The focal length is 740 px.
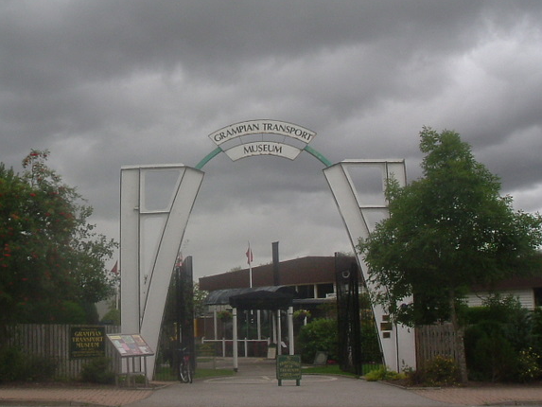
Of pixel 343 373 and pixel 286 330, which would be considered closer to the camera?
pixel 343 373

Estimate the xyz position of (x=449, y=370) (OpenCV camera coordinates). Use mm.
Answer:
(4452, 4160, 18489)

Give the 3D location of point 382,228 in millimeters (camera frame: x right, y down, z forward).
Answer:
(2883, 649, 19172)

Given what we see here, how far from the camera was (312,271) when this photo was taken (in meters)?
42.7

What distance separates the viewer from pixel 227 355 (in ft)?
138

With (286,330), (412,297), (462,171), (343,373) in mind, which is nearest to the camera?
(462,171)

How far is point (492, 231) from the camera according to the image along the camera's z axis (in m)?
17.8

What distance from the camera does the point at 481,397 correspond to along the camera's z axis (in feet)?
52.9

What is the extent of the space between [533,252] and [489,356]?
2.98 metres

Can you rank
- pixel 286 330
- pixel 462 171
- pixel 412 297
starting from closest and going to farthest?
pixel 462 171 < pixel 412 297 < pixel 286 330

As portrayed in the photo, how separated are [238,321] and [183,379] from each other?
1945 cm

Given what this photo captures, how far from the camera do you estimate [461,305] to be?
19985mm

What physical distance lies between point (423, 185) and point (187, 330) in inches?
346

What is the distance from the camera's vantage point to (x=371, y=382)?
20.9 m

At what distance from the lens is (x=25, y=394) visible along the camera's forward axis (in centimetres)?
1635

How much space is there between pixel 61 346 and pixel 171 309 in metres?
4.59

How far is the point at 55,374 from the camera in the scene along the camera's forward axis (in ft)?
63.3

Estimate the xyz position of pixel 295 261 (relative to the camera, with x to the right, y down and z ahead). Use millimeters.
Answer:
(1437, 3406, 43296)

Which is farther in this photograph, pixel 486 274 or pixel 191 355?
pixel 191 355

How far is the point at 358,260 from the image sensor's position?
22096 mm

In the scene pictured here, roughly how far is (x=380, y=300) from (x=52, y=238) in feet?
28.6

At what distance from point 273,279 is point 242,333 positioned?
4126 mm

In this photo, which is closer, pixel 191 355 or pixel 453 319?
pixel 453 319
